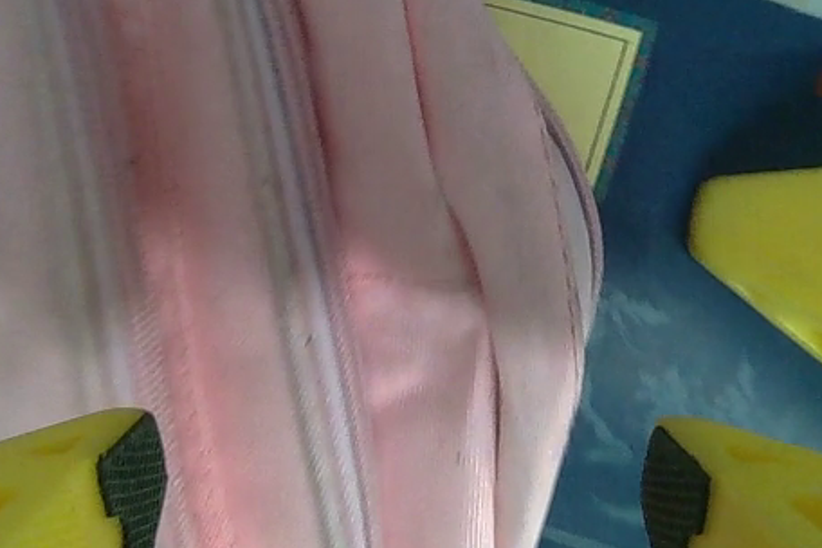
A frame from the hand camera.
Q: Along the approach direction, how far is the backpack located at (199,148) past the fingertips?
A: 48 mm
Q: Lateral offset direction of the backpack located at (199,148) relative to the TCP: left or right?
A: left
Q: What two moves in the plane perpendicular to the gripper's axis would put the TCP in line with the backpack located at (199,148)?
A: 39 mm left, 22 mm up
